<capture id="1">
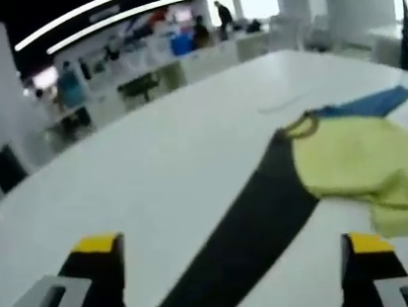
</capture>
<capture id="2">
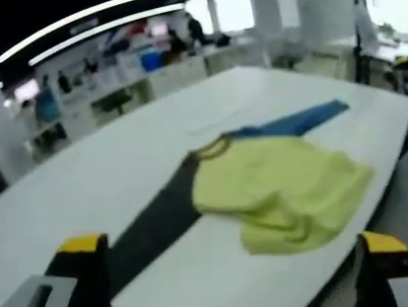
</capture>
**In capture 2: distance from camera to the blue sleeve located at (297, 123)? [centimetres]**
The camera is 60.0 centimetres from the blue sleeve located at (297, 123).

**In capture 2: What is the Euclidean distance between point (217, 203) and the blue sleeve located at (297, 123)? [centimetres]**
approx 37.4 centimetres

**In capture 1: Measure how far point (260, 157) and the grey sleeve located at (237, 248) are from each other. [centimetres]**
My estimate is 21.9 centimetres.

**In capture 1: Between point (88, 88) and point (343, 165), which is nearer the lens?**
Point (343, 165) is the nearer one.

